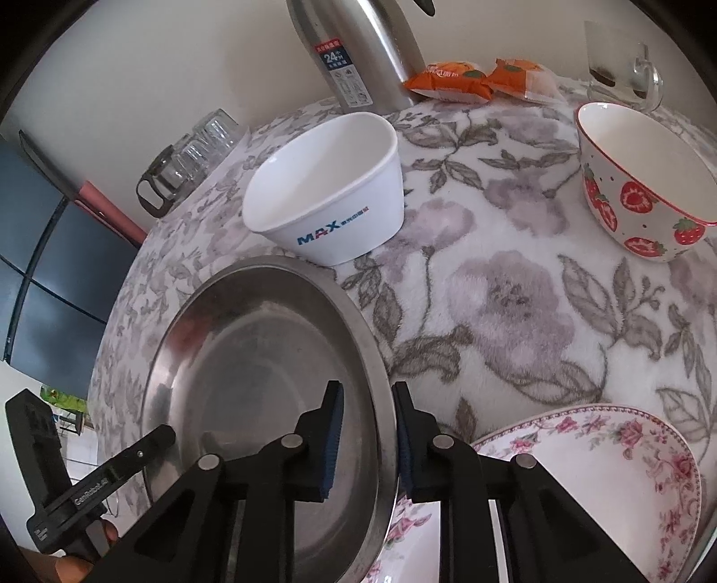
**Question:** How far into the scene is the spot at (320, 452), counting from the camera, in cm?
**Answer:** Roughly 7.6 centimeters

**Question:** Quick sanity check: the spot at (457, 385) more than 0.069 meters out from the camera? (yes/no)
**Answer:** Yes

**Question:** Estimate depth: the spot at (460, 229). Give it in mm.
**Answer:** Roughly 162 millimeters

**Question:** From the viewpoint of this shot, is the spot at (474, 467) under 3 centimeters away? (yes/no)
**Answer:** No

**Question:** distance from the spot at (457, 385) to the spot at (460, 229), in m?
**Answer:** Roughly 0.097 meters

